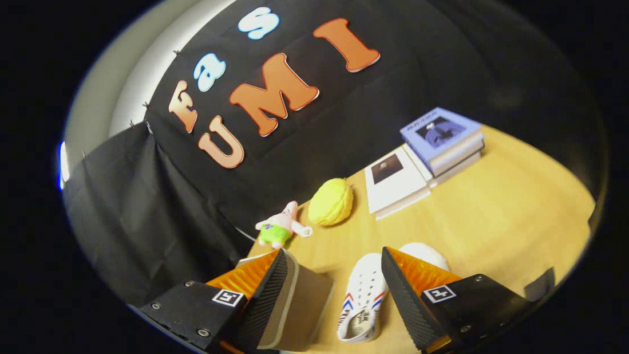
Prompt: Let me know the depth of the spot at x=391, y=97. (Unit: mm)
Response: approximately 640 mm

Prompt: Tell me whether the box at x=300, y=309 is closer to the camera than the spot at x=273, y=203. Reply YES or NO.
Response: YES

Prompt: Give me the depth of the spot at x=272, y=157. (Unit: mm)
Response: approximately 908 mm

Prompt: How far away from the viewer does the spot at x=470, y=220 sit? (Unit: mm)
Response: approximately 247 mm

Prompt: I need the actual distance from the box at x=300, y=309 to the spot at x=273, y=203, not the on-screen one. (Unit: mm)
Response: approximately 837 mm

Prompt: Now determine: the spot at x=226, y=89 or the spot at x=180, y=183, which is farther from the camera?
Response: the spot at x=180, y=183

